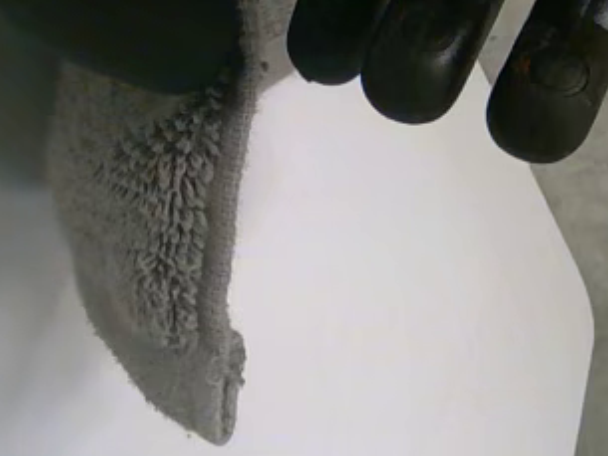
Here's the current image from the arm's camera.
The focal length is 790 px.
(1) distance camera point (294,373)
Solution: about 29.9 cm
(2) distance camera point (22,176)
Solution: about 22.2 cm
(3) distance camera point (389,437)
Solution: about 34.2 cm
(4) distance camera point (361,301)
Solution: about 35.7 cm
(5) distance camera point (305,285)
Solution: about 32.3 cm
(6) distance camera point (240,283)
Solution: about 28.9 cm
